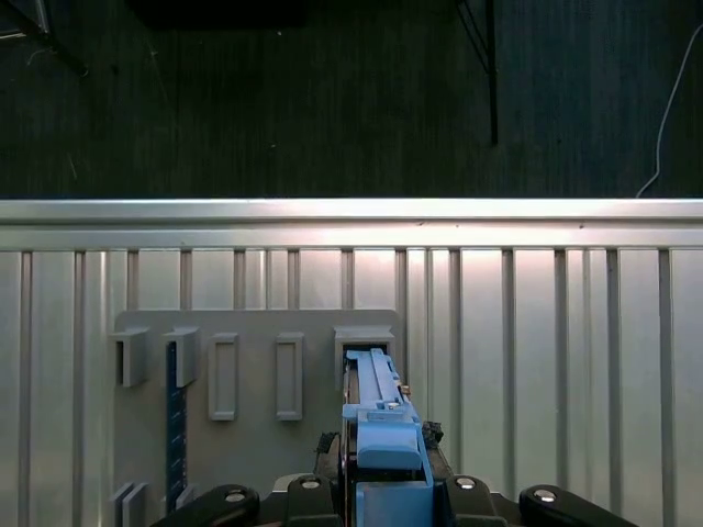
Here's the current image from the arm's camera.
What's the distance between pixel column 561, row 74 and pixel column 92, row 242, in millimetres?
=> ~1232 mm
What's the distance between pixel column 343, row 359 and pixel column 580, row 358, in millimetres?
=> ~181 mm
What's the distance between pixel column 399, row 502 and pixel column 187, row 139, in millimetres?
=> ~1192 mm
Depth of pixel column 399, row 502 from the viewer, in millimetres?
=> ~113 mm
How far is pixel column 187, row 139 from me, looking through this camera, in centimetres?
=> ~114.2 cm
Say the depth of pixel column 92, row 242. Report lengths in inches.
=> ~12.5 in
